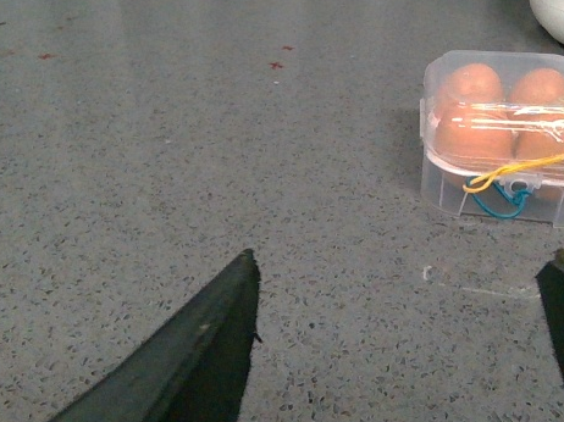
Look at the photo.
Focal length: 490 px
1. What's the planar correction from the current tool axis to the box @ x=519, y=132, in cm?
Move the gripper 7.6 cm right and 4.1 cm down.
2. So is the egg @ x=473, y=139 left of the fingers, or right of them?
That's right.
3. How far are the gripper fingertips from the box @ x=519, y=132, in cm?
It's 17.0 cm.
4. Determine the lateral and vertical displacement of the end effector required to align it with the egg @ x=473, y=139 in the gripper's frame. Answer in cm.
The alignment correction needed for the egg @ x=473, y=139 in the gripper's frame is 5.2 cm right and 4.4 cm down.
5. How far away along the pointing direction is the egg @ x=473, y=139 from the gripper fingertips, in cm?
Something like 14.5 cm.
